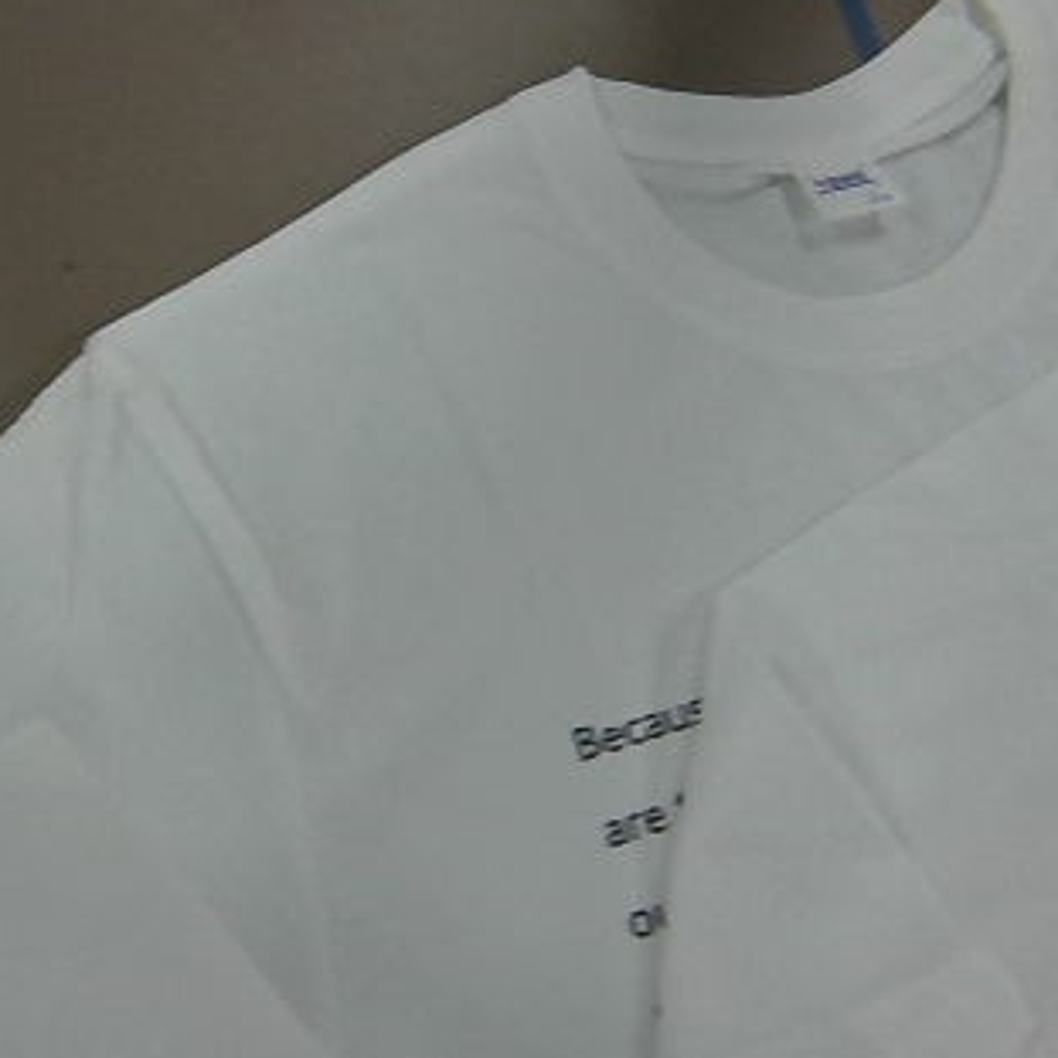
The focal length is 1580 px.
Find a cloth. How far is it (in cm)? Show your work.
Position in the image: (352, 552)
Edge pixels: (133, 313), (662, 930)
Apparent span = √((662 − 133)² + (930 − 313)²) = 813 px
Physical span ≈ 21.5 cm
Distance = focal length × physical span / apparent span = 1580 × 21.5 / 813 = 41.8 cm
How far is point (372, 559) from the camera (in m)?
0.430
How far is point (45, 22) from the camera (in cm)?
47.1
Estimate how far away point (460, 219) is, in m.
0.476
